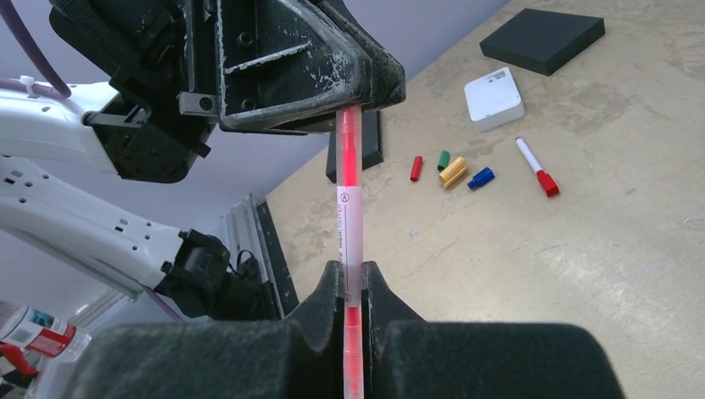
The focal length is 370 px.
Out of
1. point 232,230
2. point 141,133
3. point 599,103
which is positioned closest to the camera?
point 141,133

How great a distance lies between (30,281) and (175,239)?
0.561 m

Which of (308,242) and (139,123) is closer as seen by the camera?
(139,123)

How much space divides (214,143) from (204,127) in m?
0.438

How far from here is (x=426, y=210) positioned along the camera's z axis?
1.587 feet

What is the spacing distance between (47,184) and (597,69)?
66.8cm

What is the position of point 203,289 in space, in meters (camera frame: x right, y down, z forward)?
(-0.178, 0.107, 0.440)

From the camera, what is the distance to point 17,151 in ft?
1.011

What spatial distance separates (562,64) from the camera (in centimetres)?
51.6

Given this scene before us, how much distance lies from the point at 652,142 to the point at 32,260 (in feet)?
3.399

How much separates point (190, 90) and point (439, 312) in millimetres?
316

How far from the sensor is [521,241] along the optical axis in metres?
0.382

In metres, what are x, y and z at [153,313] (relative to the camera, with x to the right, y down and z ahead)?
(-0.373, 0.214, 0.688)

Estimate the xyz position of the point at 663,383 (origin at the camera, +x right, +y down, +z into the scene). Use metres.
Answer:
(0.221, 0.130, 0.253)

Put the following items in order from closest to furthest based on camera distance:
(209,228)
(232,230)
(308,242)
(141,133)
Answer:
(141,133), (308,242), (232,230), (209,228)

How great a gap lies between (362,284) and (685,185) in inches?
14.83

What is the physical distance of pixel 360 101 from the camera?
12.5 cm

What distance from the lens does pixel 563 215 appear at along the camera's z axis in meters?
0.375

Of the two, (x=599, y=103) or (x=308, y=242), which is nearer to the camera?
(x=599, y=103)

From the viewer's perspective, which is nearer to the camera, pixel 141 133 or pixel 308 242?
pixel 141 133

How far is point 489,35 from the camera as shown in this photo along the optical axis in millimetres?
680

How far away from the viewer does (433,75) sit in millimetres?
694

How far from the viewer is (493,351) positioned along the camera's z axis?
3.2cm
